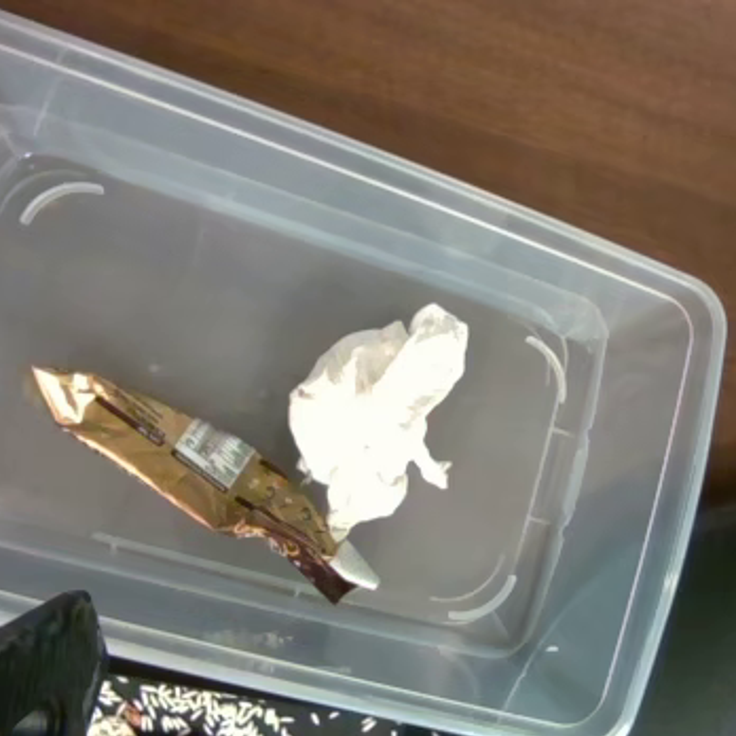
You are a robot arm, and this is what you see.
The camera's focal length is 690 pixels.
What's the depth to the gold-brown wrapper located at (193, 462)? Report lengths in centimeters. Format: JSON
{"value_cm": 29.7}
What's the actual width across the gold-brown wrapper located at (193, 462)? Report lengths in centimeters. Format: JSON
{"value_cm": 3.6}
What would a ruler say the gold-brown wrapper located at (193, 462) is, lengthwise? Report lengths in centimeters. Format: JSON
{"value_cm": 14.5}
